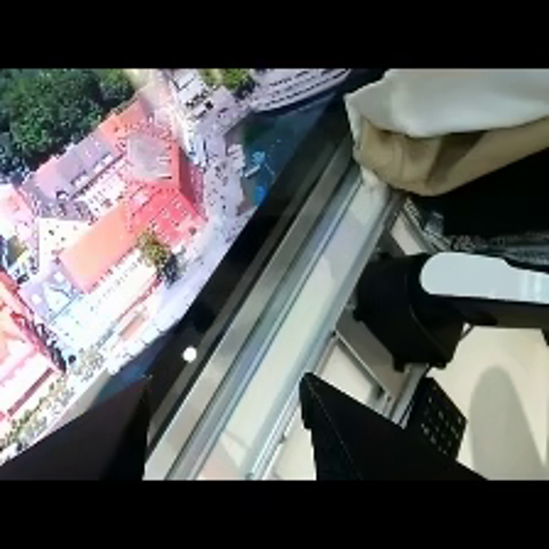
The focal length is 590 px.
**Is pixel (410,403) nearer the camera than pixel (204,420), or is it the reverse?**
Going with pixel (204,420).

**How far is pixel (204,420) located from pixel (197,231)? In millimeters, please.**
Roughly 184 mm.

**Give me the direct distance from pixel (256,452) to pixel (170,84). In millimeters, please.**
Straight line: 377 mm.

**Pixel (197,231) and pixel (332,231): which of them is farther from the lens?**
The farther one is pixel (332,231).

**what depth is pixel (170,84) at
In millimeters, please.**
575 mm, roughly.

